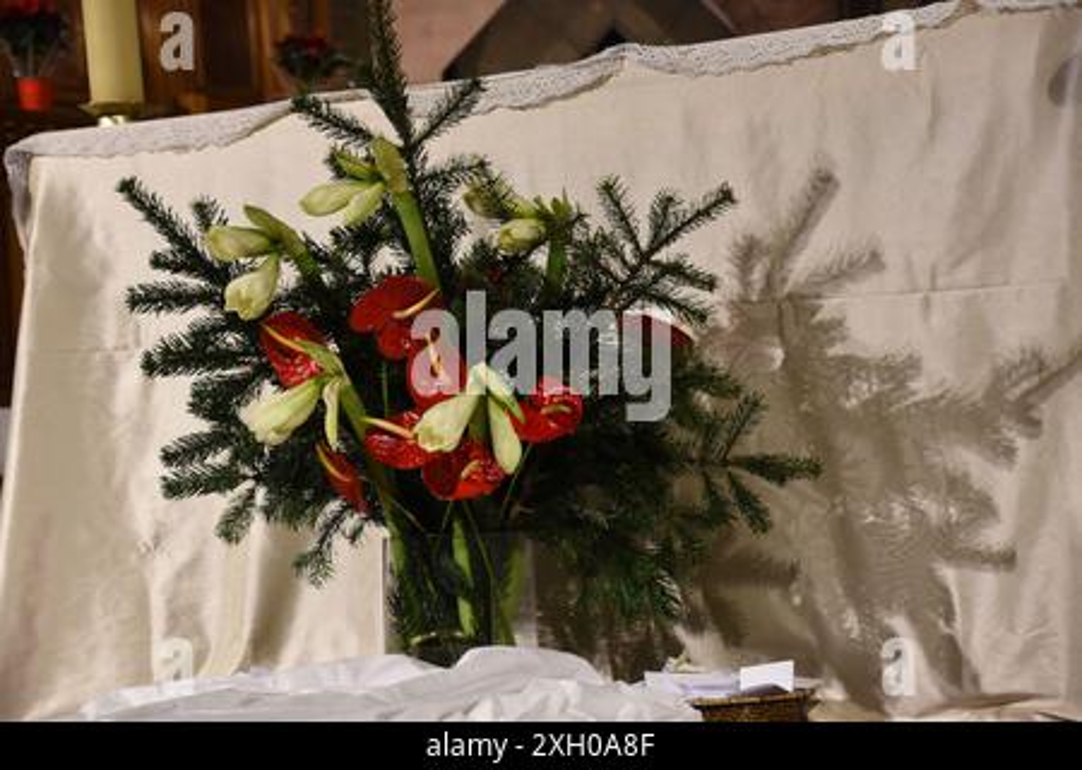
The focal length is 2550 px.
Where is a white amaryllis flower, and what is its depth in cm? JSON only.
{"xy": [465, 412], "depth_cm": 288.4}
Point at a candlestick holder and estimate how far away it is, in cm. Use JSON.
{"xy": [116, 111], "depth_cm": 390.3}
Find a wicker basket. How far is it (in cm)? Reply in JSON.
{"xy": [758, 708], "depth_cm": 300.6}
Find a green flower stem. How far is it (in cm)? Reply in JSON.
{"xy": [378, 475], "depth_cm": 310.3}
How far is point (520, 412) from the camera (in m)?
2.914
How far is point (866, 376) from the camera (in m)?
3.266
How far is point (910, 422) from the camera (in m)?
3.236
